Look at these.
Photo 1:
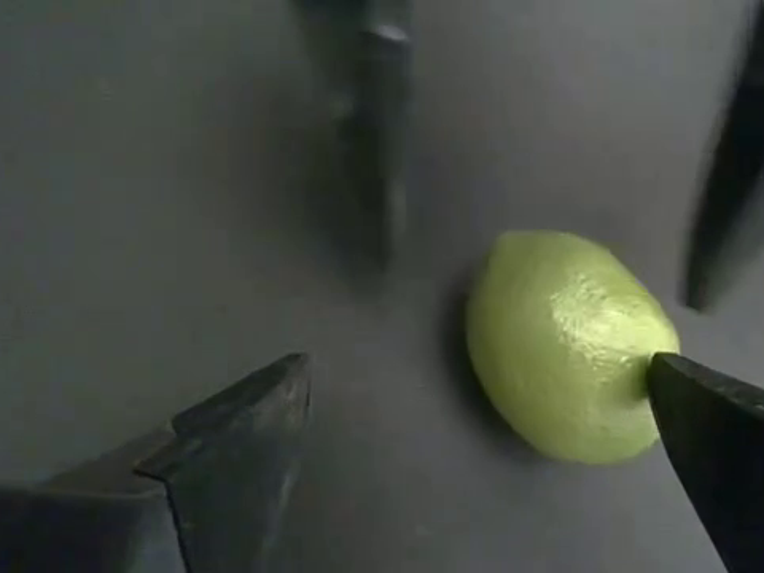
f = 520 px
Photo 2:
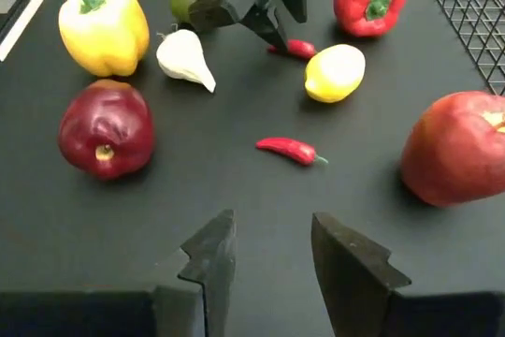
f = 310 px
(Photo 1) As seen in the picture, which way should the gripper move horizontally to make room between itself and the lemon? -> left
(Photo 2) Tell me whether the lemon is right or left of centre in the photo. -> right
